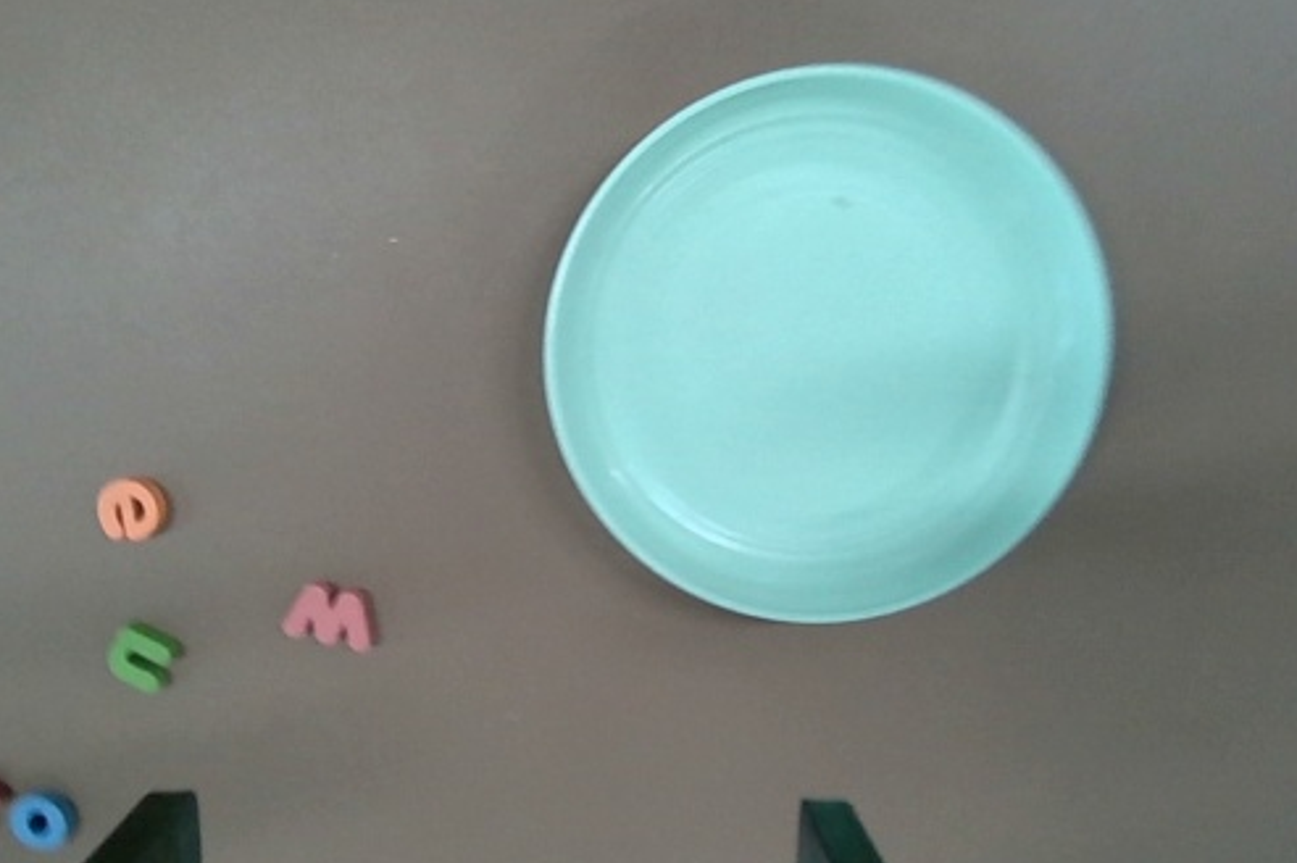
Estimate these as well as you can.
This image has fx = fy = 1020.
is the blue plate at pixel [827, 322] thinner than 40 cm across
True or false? true
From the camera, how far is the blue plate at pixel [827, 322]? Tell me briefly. 37.8 cm or so.
